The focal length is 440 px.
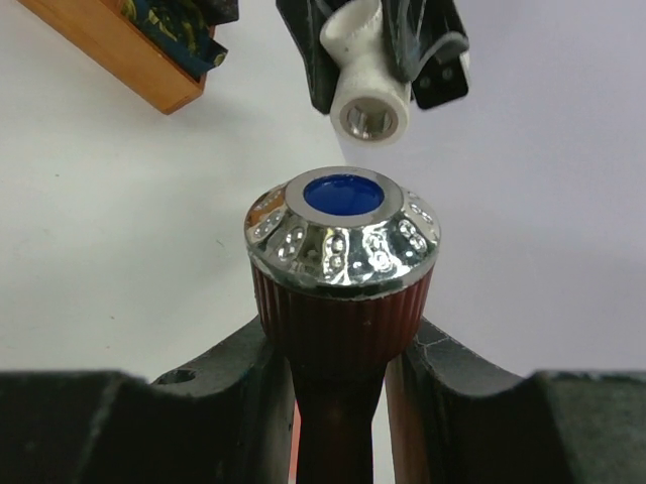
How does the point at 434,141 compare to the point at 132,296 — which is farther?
the point at 434,141

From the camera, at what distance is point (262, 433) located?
0.075m

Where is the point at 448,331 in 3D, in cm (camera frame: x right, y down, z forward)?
(23.1, 16.4, 78.8)

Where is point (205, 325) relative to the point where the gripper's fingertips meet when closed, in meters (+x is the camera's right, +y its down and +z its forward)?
(-0.106, 0.054, 0.227)

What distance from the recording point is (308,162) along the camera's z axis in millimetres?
644

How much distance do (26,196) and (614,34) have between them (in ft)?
2.405

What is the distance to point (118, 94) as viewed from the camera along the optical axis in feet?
1.232

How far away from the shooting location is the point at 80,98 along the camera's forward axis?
342 mm

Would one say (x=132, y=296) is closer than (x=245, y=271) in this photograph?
Yes

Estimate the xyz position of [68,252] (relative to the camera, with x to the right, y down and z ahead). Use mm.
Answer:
(-168, 7, 296)

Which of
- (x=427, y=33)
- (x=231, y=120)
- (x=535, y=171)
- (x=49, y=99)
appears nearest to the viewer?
(x=427, y=33)

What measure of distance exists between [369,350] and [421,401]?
0.020 metres

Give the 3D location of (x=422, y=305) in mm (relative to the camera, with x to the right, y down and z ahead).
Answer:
(20, 13, 88)

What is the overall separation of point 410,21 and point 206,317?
283mm

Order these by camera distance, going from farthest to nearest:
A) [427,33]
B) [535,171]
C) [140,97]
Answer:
[535,171] > [140,97] > [427,33]

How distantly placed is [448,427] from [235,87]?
21.30 inches

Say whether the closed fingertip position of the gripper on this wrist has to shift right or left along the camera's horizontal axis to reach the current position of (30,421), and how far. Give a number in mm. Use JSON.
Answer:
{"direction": "left", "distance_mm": 28}

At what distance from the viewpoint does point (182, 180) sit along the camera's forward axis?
0.408 meters

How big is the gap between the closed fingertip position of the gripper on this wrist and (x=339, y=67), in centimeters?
12.2

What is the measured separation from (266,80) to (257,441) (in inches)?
23.76

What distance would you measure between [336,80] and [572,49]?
23.05 inches

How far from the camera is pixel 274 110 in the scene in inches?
23.63

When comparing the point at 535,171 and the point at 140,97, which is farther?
the point at 535,171

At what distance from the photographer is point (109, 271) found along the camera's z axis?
316 mm

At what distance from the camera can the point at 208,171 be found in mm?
444

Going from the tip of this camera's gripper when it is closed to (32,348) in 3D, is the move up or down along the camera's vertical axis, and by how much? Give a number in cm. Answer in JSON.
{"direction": "down", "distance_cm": 4.4}

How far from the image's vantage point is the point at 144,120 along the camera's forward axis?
0.391m
